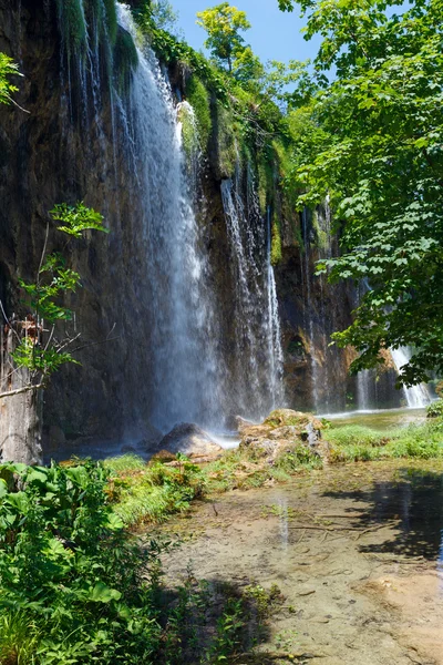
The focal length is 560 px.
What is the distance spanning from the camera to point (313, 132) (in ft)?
28.0

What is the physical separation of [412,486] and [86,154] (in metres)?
12.6

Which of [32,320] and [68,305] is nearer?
[32,320]

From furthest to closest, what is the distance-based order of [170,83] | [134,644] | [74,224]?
[170,83] > [74,224] > [134,644]

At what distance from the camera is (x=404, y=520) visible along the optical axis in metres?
6.32

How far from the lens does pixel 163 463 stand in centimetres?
995

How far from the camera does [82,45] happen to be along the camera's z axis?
557 inches

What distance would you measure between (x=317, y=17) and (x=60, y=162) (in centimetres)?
870

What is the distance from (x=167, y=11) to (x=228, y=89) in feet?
38.0

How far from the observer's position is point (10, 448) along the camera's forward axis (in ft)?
13.1

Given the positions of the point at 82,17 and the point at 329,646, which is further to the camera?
the point at 82,17

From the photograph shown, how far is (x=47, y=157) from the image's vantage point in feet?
47.7

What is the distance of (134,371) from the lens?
1841cm

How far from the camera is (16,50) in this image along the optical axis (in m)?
12.0

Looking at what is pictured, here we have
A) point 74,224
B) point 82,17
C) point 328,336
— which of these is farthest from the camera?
point 328,336

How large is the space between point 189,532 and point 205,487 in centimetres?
205

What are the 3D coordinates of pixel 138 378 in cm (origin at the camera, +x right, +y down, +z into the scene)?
(-274, 153, 1855)

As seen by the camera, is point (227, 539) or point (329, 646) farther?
point (227, 539)

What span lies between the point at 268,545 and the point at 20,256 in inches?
381

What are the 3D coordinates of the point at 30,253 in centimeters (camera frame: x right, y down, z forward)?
(-461, -191, 1347)

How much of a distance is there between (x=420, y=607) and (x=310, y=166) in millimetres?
4852

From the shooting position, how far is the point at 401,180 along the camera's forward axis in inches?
230

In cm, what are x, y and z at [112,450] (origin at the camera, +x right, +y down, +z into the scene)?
(-290, 313, 1483)
